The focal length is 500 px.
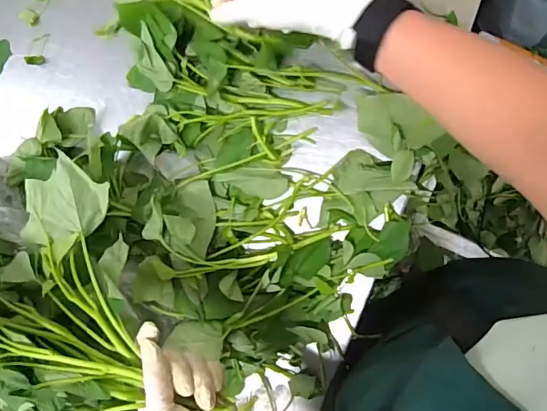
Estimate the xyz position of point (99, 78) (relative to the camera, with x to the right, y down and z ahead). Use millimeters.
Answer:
(-210, -157, 563)

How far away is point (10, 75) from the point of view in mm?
595

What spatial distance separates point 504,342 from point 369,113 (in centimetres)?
29.0

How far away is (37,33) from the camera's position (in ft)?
1.905

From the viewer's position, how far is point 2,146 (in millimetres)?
605

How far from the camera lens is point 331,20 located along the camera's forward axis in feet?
1.154

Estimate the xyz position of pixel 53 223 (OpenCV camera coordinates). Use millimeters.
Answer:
(-185, 10, 387)

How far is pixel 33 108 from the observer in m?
0.589

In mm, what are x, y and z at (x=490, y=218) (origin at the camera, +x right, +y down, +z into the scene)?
(457, 19, 977)

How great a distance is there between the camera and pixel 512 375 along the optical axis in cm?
19.4

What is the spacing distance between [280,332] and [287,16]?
30.2 centimetres

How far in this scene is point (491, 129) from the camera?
1.008 feet

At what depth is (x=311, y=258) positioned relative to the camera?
1.549 feet

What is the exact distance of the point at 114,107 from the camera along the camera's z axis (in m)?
0.555
